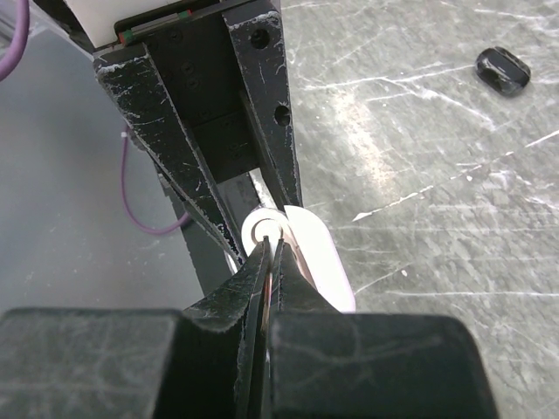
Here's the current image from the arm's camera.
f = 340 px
Operator: Less than 1000mm between the lens and pixel [378, 45]?
A: Yes B: No
Robot: A: Yes
Operator: How far does pixel [526, 350] lie from the point of view of this shot?
A: 385mm B: 555mm
Robot: A: 385mm
Operator: What's the z-distance of pixel [201, 257] from the camera?
A: 471mm B: 215mm C: 1031mm
Robot: A: 471mm
Operator: In this picture, how far from the camera is pixel [410, 162]?
A: 248mm B: 440mm
Robot: B: 440mm
Operator: Pixel [17, 166] to pixel [201, 257], how far?
A: 241mm B: 363mm
Robot: B: 363mm
Operator: Quick one: depth of pixel [101, 117]?
A: 313mm B: 1593mm C: 539mm D: 926mm
Robot: C: 539mm
